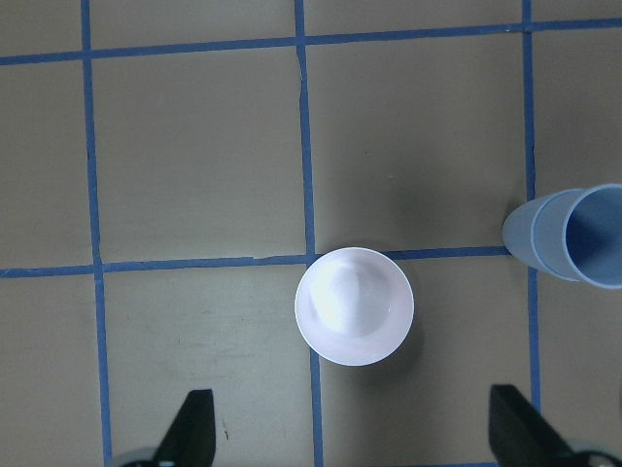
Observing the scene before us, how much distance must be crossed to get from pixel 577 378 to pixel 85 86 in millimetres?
616

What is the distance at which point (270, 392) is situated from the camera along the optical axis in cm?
49.5

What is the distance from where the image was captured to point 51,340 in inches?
19.73

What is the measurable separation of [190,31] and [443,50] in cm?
26.8

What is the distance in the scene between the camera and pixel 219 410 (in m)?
0.496

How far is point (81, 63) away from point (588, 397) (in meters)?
0.653

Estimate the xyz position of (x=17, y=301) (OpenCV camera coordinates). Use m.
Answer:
(-0.333, 0.076, 0.501)

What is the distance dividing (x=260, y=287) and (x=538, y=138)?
0.333m

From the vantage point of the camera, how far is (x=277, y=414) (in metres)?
0.496

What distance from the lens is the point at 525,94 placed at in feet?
1.556

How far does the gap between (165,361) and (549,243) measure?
1.313 feet

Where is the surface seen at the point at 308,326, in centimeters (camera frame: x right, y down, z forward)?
(-1.1, 9.6, 46.5)

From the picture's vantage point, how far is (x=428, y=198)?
0.483 meters

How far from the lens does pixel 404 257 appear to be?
48.6cm

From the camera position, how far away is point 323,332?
1.569ft

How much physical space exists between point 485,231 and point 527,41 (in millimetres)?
202

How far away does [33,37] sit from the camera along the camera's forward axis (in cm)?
48.9

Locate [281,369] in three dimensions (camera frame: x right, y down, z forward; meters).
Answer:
(-0.041, 0.149, 0.494)
